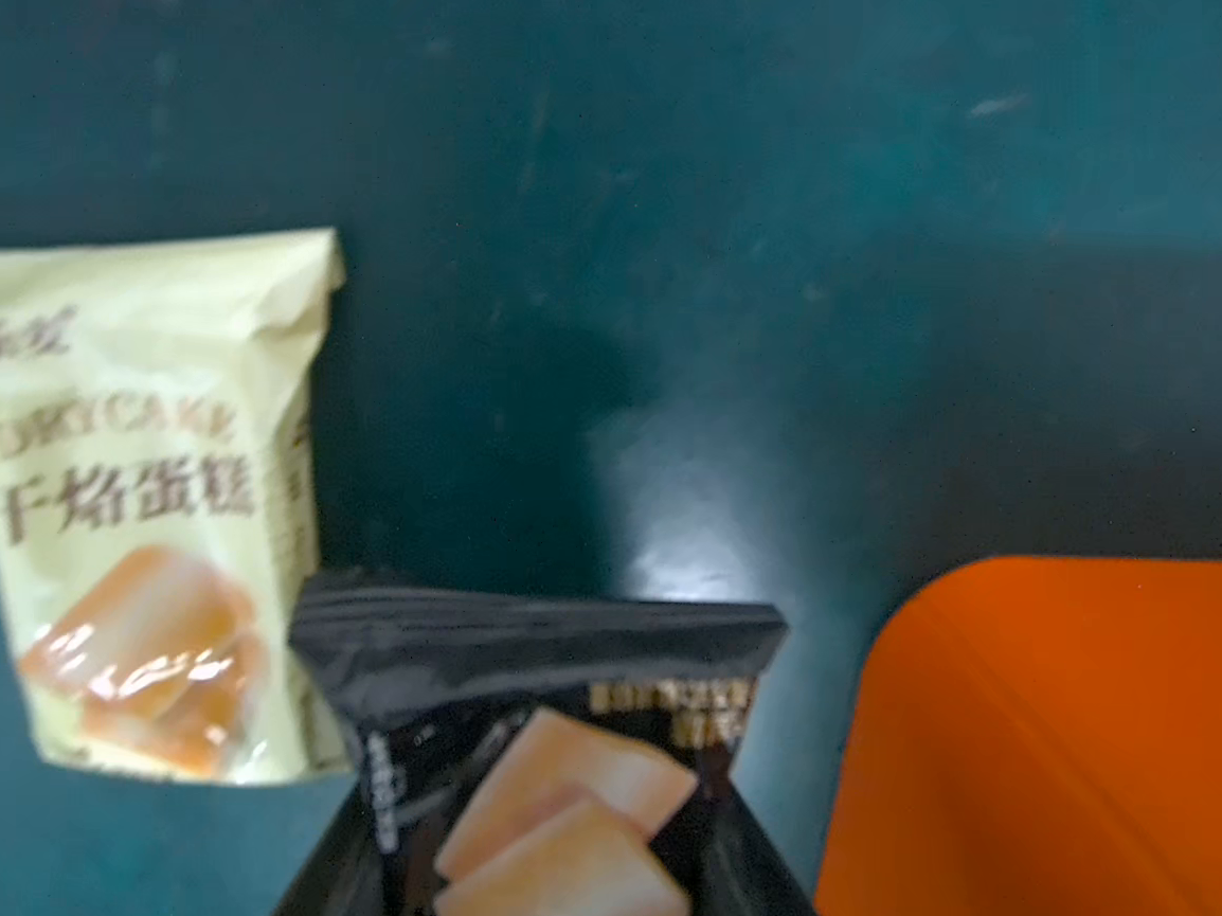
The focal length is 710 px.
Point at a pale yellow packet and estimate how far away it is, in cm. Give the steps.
Pixel: (137, 505)
Edges: (99, 247), (129, 775)
Size in the image = √((129 - 99)² + (775 - 247)²) = 529 px
True size ≈ 6.4 cm
Depth = focal length × true size / size in the image = 710 × 6.4 / 529 = 8.6 cm
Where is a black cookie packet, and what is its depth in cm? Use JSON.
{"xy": [555, 833], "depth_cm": 7.0}
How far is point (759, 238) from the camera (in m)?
0.09
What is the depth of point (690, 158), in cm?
9.0
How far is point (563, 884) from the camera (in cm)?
7.0
